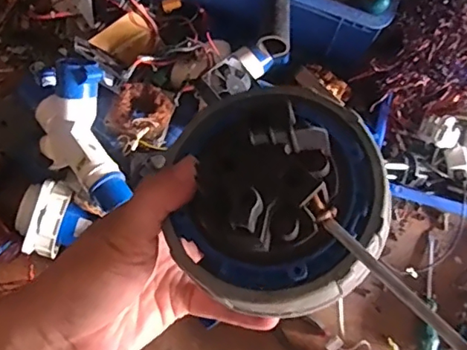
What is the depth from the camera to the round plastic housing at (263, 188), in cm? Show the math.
Edge pixels: (279, 86), (279, 319)
Physical span across the line of sight ≈ 10.6 cm
Apparent span = 319 - 86 = 233 px
Focal length ≈ 530 px
Depth = focal length * physical span / apparent span = 530 * 10.6 / 233 = 24.1 cm
